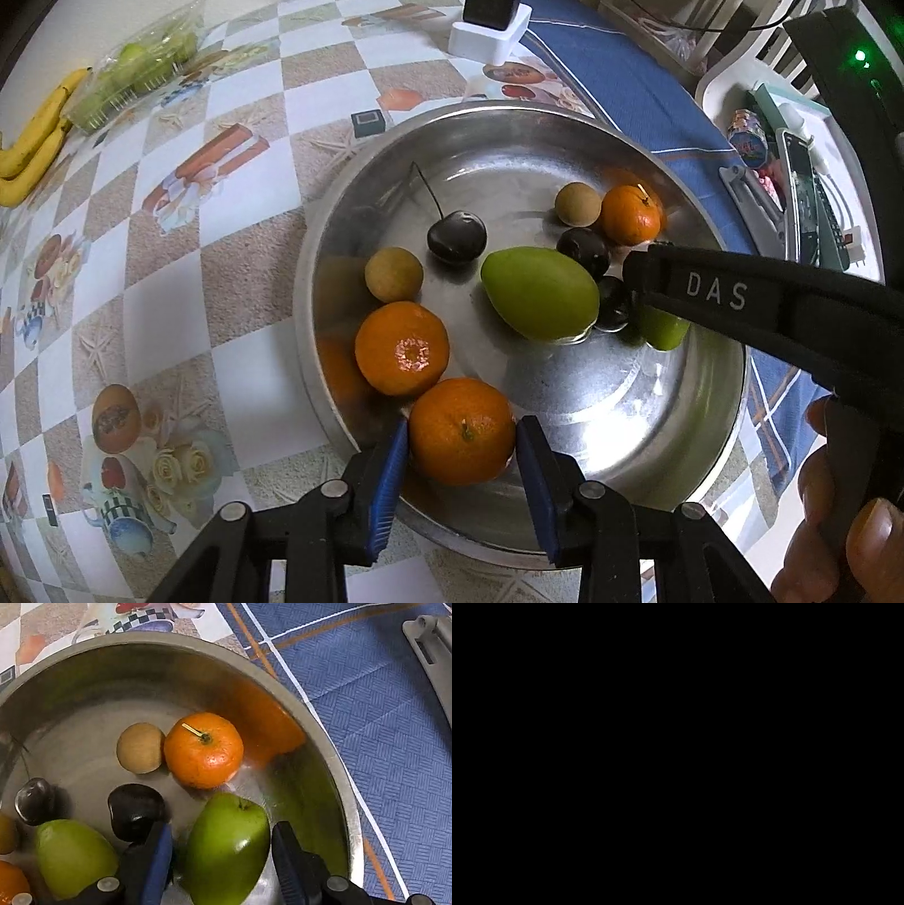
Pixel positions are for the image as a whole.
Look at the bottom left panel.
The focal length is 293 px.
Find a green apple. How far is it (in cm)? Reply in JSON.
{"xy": [225, 851], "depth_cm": 10.2}
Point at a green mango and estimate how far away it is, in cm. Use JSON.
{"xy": [75, 863], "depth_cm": 11.0}
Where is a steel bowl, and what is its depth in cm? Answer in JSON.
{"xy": [173, 646], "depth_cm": 14.2}
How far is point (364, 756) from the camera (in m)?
0.15
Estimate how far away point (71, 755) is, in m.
0.16
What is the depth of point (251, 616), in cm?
18.2
